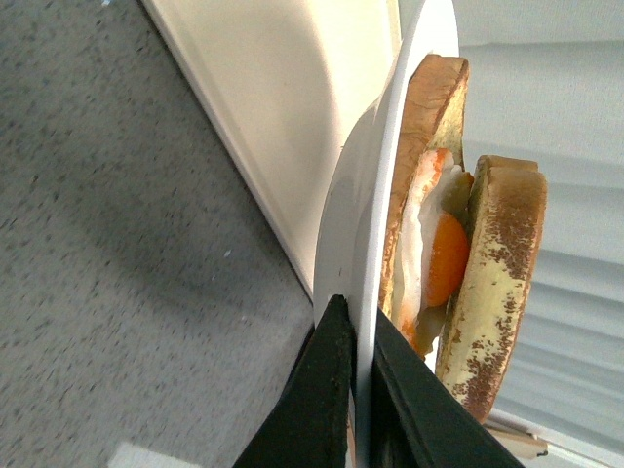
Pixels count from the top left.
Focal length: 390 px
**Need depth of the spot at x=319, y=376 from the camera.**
6.9 centimetres

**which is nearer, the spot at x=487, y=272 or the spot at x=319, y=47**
the spot at x=487, y=272

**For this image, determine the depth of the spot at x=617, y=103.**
35.0 centimetres

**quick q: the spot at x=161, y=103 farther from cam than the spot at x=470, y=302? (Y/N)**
Y

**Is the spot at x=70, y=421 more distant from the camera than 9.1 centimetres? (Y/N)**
Y

